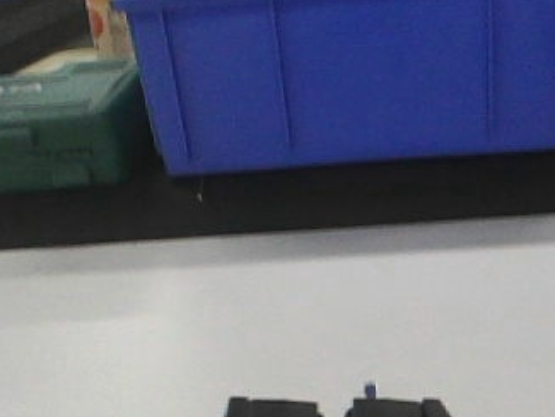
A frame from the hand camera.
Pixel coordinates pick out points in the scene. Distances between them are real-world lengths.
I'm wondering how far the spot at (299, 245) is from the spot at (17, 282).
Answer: Approximately 0.245m
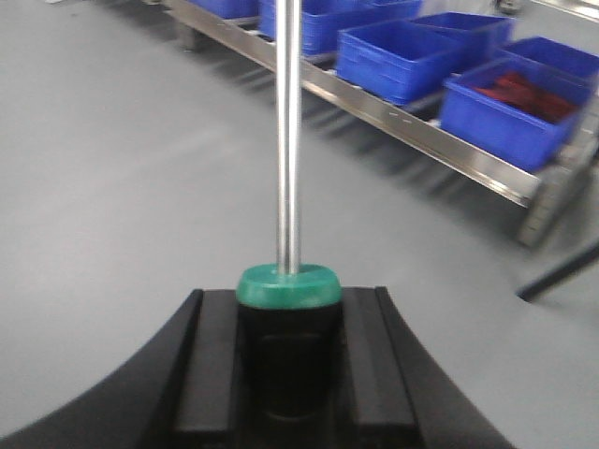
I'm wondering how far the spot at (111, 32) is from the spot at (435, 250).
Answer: Approximately 2.160m
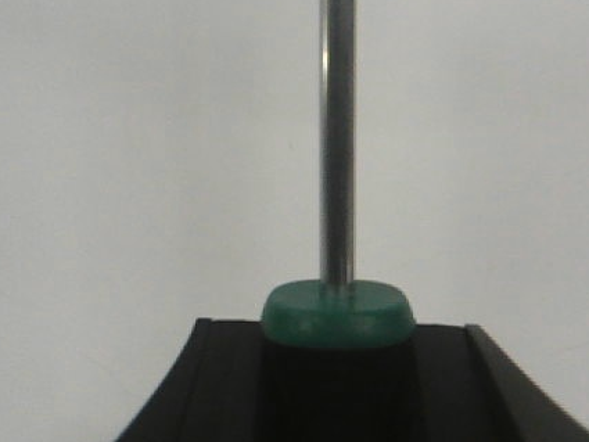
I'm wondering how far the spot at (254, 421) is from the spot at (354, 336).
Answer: Approximately 0.021m
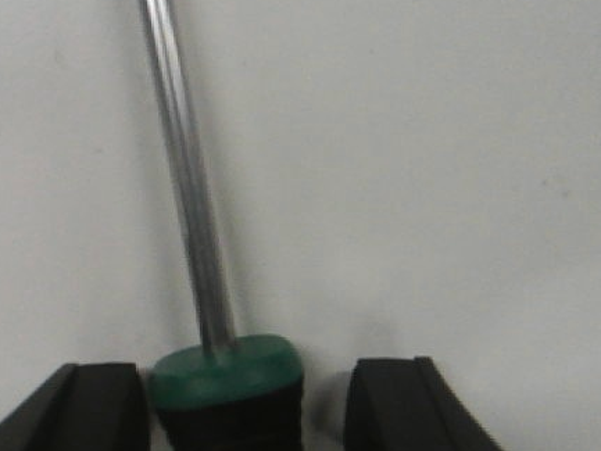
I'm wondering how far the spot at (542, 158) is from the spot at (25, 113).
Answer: Approximately 0.096m
